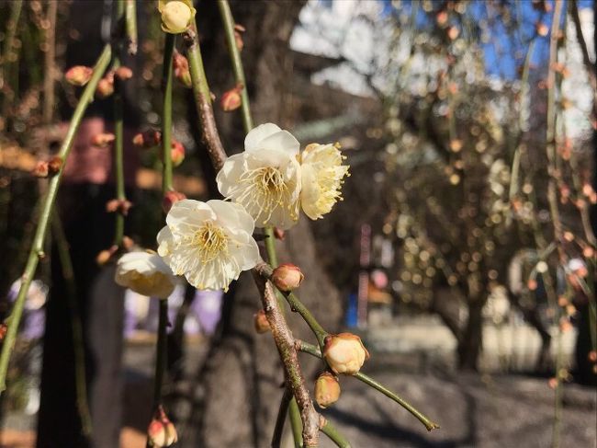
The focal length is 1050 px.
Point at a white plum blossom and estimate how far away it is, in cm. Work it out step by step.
Location: (264, 177)
Endpoints: (262, 124), (268, 224)
Apparent size = √((268 − 262)² + (224 − 124)²) = 100 px
Physical size ≈ 2.4 cm
Distance = focal length × physical size / apparent size = 1050 × 2.4 / 100 = 25.2 cm
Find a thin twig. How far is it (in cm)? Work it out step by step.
Location: (372, 384)
Endpoints: (295, 339), (438, 426)
Apparent size = √((438 − 295)² + (426 − 339)²) = 167 px
Physical size ≈ 3.7 cm
Distance = focal length × physical size / apparent size = 1050 × 3.7 / 167 = 23.3 cm
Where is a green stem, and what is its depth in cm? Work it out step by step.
Location: (75, 324)
Endpoints: (55, 212), (88, 434)
Apparent size = √((88 − 55)² + (434 − 212)²) = 224 px
Physical size ≈ 9.4 cm
Distance = focal length × physical size / apparent size = 1050 × 9.4 / 224 = 44.1 cm
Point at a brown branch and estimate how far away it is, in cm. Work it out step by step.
Location: (204, 100)
Endpoints: (189, 28), (219, 170)
Apparent size = √((219 − 189)² + (170 − 28)²) = 145 px
Physical size ≈ 3.6 cm
Distance = focal length × physical size / apparent size = 1050 × 3.6 / 145 = 26.1 cm
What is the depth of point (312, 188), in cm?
25.4
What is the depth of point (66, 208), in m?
0.66
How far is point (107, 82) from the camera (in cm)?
31.6
